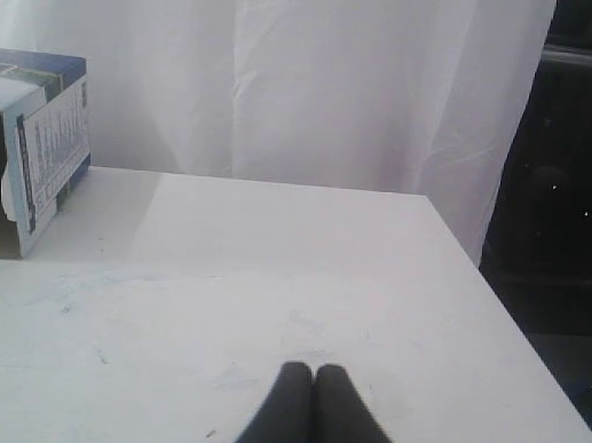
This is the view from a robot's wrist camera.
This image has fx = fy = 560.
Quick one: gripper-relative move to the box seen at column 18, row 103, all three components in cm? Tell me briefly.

Estimate: 23.5 centimeters left, 2.3 centimeters up and 37.8 centimeters forward.

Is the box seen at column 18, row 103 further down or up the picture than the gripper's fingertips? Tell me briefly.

The box seen at column 18, row 103 is further up in the picture.

